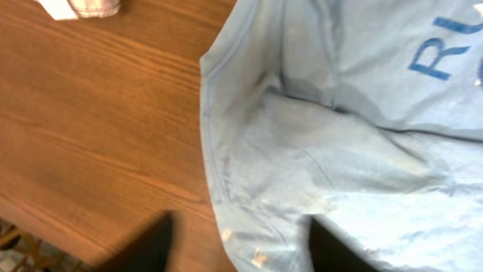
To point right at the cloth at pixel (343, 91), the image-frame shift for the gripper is up.
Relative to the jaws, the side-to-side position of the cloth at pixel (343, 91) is 9 centimeters to the right.
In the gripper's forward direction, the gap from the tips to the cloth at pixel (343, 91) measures 14 centimeters.
